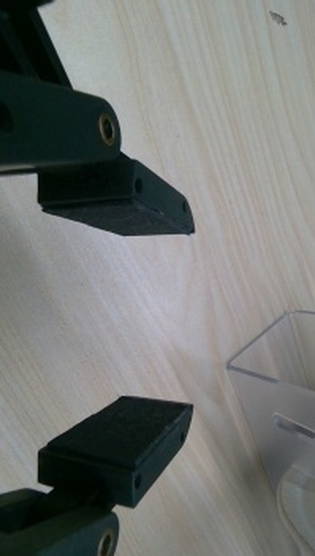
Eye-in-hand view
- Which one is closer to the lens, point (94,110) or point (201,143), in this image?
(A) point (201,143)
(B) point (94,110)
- (B) point (94,110)
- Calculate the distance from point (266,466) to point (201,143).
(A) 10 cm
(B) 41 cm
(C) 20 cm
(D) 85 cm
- (C) 20 cm
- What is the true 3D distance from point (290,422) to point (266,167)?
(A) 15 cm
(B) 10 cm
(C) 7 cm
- (A) 15 cm
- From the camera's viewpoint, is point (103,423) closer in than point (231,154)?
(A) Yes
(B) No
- (A) Yes
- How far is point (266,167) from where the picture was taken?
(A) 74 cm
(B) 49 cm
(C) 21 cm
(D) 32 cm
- (C) 21 cm
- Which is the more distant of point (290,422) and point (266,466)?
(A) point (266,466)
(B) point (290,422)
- (A) point (266,466)
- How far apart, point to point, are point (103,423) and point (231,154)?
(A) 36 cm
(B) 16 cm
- (B) 16 cm
